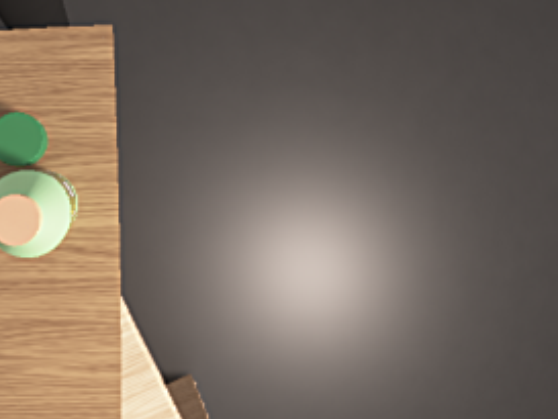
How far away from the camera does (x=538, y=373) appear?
146.1cm

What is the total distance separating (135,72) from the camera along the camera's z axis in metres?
1.15

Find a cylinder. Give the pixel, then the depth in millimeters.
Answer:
(19, 140), 448 millimeters

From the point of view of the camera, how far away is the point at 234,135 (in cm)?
121.2

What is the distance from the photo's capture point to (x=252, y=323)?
1247mm

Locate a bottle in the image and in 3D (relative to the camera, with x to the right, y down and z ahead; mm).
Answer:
(25, 215), at (-144, 3, 335)
